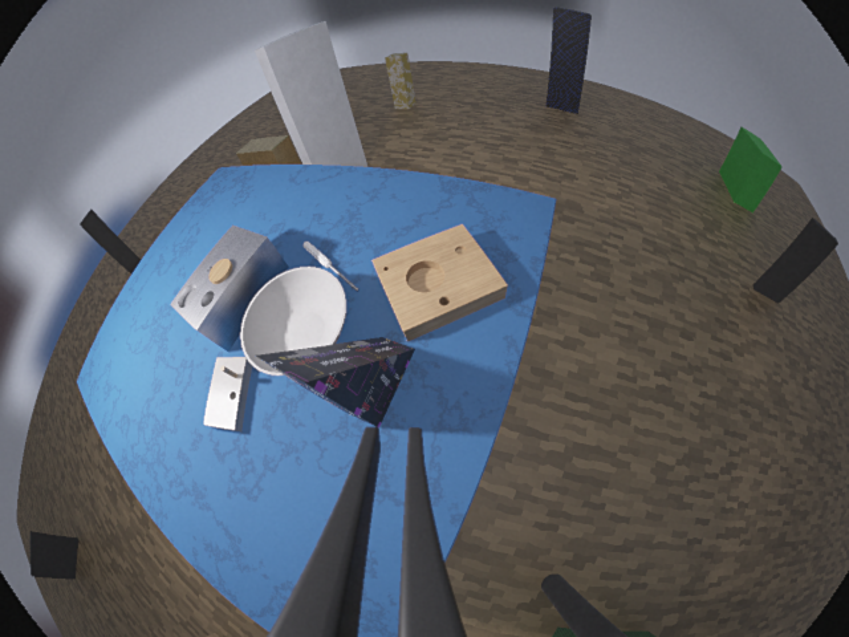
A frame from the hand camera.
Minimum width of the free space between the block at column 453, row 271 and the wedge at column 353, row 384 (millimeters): 5
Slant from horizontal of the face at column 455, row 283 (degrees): 0
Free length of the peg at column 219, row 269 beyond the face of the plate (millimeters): 7
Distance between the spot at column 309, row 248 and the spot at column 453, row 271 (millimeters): 241
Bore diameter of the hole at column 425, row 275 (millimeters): 50
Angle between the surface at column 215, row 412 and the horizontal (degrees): 0
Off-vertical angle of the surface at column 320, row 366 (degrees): 30
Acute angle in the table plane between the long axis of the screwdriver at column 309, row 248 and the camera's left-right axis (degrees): 44
